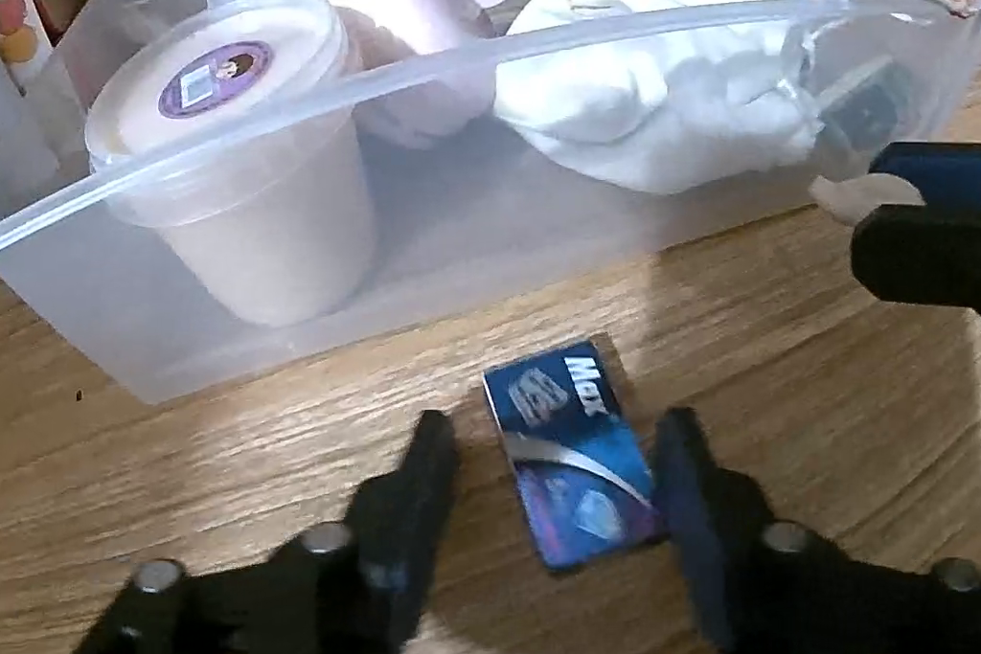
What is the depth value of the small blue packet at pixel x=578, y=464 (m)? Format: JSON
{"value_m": 0.120}

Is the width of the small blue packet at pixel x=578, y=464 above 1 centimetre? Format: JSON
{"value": true}

